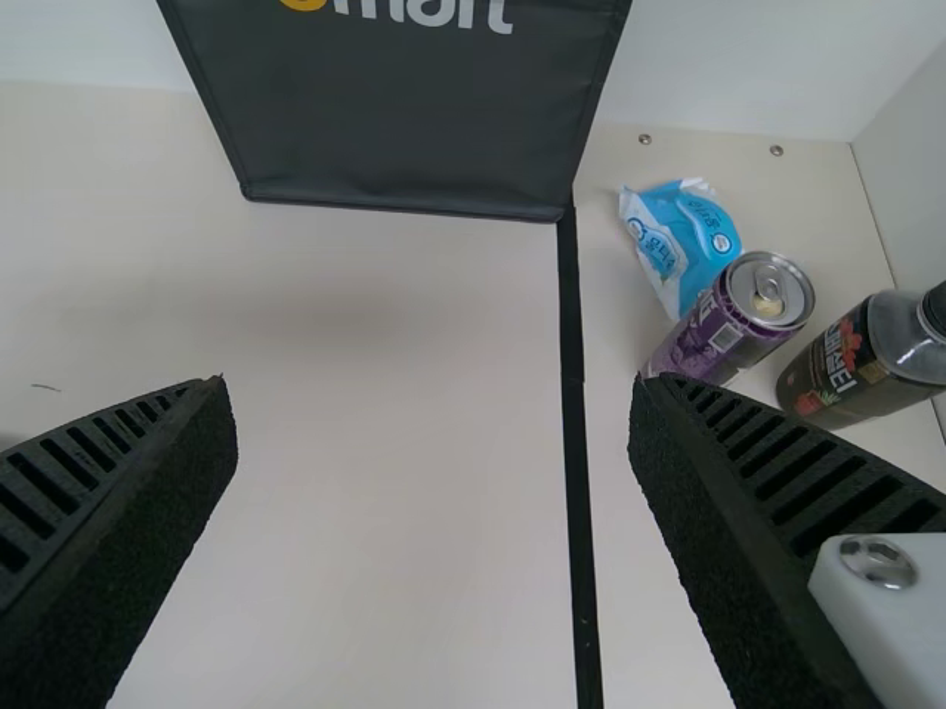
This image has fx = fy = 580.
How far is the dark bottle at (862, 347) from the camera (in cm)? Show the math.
Real span ≈ 7.8 cm
Edge pixels: (852, 309), (881, 415)
Span in the image = sqrt((881 - 852)^2 + (415 - 309)^2) = 110 px
Depth = focal length * real span / span in the image = 580 * 7.8 / 110 = 41.1 cm
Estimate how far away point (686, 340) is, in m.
0.397
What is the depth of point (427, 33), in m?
0.373
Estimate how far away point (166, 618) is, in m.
0.380
